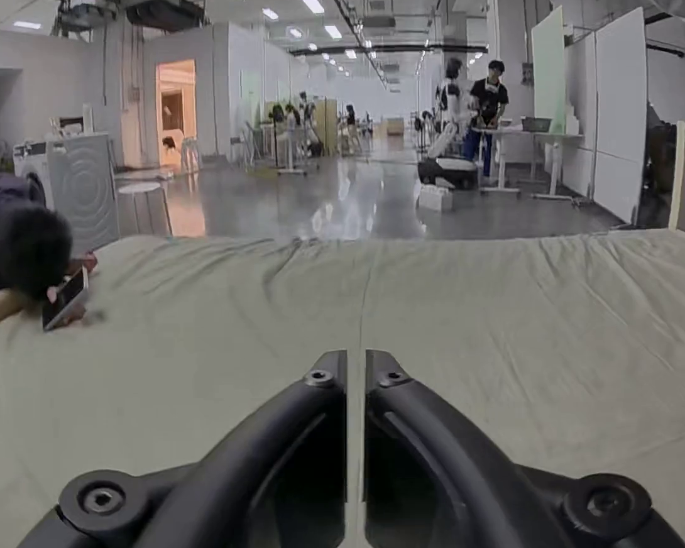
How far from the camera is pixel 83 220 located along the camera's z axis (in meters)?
2.091

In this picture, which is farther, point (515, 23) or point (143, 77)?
point (143, 77)

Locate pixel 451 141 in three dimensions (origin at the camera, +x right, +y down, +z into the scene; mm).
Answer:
(1295, -1535, 3874)

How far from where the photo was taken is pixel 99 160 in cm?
212.3

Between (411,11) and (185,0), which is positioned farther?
(411,11)

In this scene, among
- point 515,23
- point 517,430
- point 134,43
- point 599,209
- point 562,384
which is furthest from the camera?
point 134,43

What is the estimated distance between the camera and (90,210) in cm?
213.5

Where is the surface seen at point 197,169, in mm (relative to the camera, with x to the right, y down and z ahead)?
(-2737, -1862, 6150)

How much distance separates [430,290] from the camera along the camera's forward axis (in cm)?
73.0

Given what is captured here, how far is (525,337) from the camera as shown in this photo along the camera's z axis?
54.4 cm

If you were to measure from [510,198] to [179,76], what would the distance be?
679.8cm

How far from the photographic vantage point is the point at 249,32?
20.119ft

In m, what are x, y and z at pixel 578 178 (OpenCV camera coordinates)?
(2.598, -0.938, 3.270)

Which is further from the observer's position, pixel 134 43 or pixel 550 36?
pixel 134 43

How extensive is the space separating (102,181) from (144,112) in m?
5.593

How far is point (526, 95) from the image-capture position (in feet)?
15.352

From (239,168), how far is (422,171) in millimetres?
3609

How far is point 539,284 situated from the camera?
0.708 metres

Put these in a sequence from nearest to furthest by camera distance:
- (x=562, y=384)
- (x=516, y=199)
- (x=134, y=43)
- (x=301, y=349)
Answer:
(x=562, y=384) → (x=301, y=349) → (x=516, y=199) → (x=134, y=43)

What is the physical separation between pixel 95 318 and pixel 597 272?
110.2 centimetres

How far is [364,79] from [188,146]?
3.692 m

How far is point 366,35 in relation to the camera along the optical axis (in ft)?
20.611

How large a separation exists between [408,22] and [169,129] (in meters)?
5.639
